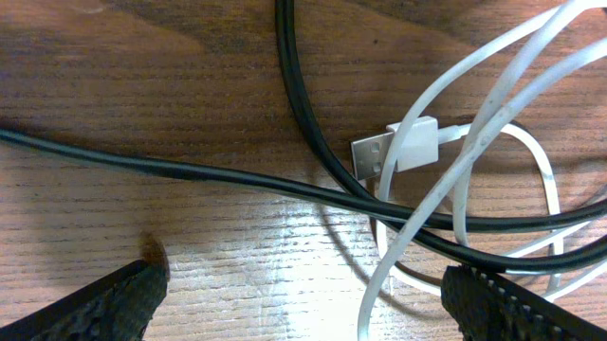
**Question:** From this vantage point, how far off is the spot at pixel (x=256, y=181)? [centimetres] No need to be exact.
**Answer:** 9 centimetres

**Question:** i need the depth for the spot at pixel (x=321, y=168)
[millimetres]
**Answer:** 94 millimetres

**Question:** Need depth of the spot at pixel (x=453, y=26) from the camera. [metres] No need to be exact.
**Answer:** 0.09 metres

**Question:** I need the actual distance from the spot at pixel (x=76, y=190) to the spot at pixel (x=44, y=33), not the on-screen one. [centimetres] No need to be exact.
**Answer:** 4 centimetres

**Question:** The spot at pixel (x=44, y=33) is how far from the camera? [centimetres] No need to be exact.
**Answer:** 7 centimetres

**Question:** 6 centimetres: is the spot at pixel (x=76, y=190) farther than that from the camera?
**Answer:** yep

